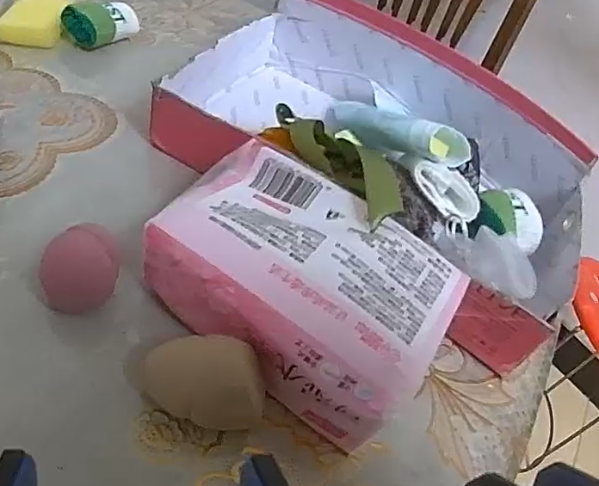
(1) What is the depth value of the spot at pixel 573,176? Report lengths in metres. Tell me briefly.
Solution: Estimated at 0.367 meters.
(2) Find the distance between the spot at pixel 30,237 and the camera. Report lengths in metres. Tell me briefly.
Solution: Around 0.266 meters.
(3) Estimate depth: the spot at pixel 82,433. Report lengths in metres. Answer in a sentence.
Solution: It's roughly 0.206 meters from the lens.
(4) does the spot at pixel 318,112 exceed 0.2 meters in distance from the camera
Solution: Yes
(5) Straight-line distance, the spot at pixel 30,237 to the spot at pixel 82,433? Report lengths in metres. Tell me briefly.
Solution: approx 0.121 meters
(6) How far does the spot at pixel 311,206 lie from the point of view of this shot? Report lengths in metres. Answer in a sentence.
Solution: The depth is 0.266 meters.
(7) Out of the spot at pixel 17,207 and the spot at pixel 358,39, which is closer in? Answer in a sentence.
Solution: The spot at pixel 17,207 is closer.
